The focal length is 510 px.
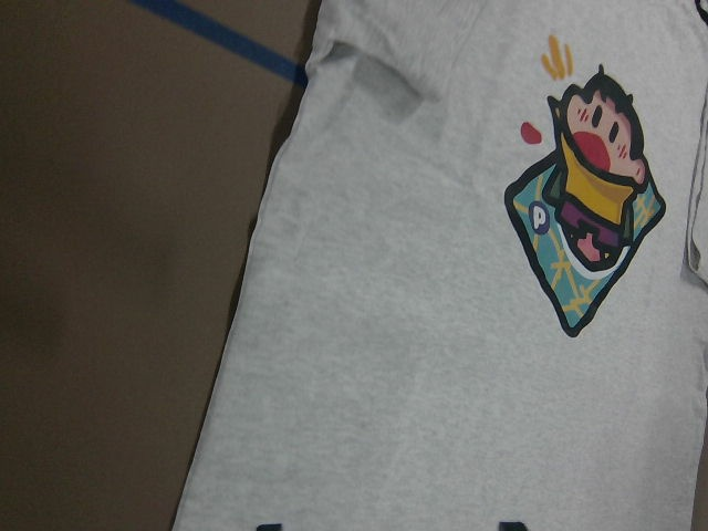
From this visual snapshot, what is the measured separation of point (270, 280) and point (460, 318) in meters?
0.134

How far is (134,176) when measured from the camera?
0.687 ft

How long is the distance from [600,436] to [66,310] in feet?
1.338

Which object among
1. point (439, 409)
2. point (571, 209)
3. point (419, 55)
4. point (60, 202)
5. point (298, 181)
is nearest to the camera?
point (60, 202)

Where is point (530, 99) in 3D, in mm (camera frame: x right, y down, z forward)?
(121, -116, 353)

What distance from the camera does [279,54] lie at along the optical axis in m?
0.244

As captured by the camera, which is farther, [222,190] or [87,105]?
[222,190]

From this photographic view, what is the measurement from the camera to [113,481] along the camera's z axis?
211mm

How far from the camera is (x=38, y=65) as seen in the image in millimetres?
188

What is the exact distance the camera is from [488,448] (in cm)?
34.5

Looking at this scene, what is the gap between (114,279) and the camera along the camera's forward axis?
20.7 cm

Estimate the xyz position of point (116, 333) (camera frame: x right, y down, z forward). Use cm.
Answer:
(-9.6, 2.6, 20.9)

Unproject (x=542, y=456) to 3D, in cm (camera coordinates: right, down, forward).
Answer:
(13.9, 13.9, 38.1)

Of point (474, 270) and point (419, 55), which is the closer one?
point (419, 55)

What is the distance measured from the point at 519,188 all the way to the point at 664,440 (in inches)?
12.79

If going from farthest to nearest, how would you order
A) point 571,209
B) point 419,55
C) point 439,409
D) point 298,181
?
point 571,209 > point 439,409 > point 419,55 > point 298,181

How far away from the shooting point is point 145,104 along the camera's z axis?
210 millimetres

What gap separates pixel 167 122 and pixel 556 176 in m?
0.277

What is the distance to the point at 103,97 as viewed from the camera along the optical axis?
20.1 cm

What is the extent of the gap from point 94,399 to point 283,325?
0.087 m

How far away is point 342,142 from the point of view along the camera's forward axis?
26.6 cm

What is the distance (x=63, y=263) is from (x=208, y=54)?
4.20 inches
